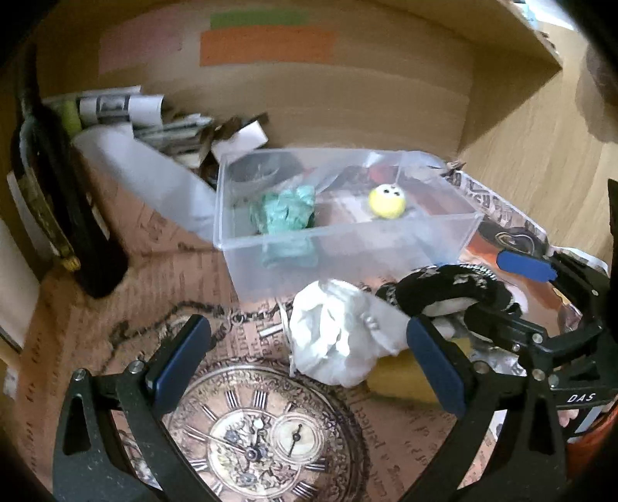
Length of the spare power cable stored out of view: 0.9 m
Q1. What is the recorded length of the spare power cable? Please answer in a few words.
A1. 0.9 m

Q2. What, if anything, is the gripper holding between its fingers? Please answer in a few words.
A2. Nothing; the fingers are open.

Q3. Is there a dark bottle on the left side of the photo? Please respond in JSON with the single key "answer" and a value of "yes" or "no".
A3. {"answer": "yes"}

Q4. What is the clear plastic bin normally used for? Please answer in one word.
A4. Storage

Q5. please estimate depth for the crumpled white cloth seen at <336, 332>
A5. 0.114 meters

